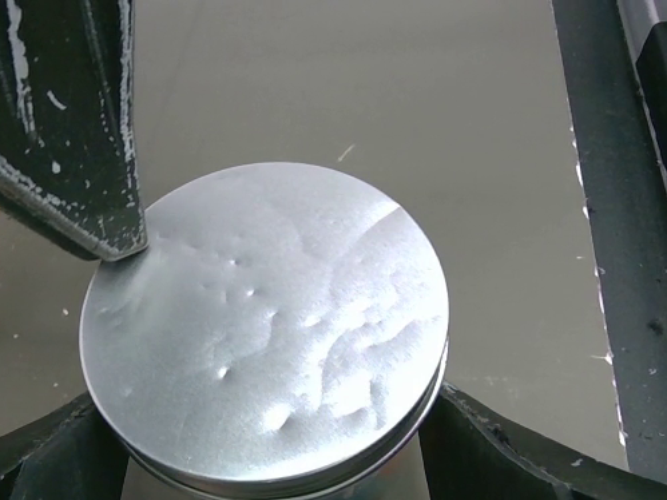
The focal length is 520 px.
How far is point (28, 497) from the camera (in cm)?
8.6
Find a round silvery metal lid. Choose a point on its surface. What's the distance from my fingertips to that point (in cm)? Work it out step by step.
Where the fingertips would meet: pixel (273, 389), depth ≈ 14.9 cm
Round silvery metal lid: pixel (258, 350), depth ≈ 10.7 cm
Forward = object depth − fingertip depth = 10.7 − 14.9 = -4.2 cm
Right of the fingertips ≈ -0.3 cm
Down from the fingertips ≈ -1.3 cm
Distance = √(forward² + right² + down²) = √((-4.2)² + (-0.3)² + (-1.3)²) = 4.4 cm
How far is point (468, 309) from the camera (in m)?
0.182
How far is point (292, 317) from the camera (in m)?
0.110
